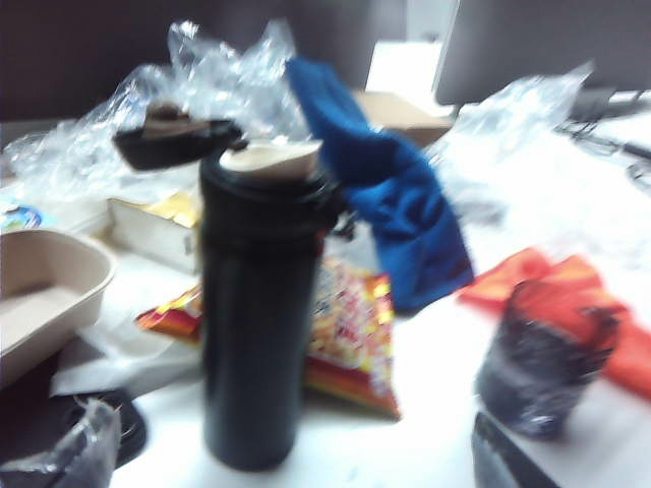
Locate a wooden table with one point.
Can't see any wooden table.
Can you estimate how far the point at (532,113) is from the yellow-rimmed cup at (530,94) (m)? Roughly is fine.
Not in this picture.
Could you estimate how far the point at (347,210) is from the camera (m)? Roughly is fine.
0.22 m.
